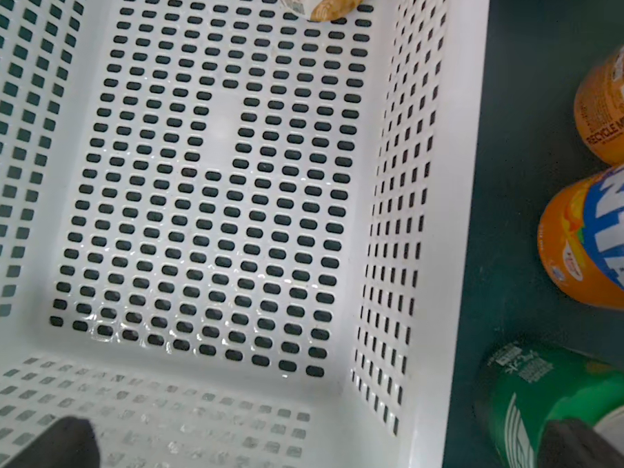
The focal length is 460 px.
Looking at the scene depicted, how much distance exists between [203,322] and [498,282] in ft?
0.582

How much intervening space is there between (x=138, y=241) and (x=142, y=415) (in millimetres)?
98

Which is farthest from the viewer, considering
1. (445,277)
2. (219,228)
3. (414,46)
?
(219,228)

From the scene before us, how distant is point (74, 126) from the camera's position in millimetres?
296

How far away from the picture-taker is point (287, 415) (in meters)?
0.263

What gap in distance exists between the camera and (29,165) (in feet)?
0.896

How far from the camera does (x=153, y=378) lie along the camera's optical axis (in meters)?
0.271

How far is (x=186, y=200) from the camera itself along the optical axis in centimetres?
29.4

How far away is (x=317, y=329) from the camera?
0.280m

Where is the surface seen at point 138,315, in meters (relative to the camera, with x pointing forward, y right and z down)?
(0.291, -0.107, 0.046)

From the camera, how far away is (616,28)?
288mm

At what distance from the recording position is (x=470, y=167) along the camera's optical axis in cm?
17.9

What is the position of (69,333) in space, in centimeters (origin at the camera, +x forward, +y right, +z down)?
(28.9, -14.8, 5.6)

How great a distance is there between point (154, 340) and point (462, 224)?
200 millimetres

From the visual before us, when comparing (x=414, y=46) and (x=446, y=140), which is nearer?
(x=446, y=140)

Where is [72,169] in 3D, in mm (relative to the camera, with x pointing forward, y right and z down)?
(297, -156, -40)

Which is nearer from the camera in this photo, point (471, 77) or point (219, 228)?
point (471, 77)

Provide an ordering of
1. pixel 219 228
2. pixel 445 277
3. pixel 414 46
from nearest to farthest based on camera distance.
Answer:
1. pixel 445 277
2. pixel 414 46
3. pixel 219 228

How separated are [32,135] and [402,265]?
0.227 m

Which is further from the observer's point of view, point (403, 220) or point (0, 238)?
point (0, 238)

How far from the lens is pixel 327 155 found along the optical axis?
0.289m

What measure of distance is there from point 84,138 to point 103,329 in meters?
0.115

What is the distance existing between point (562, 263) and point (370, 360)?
111 mm
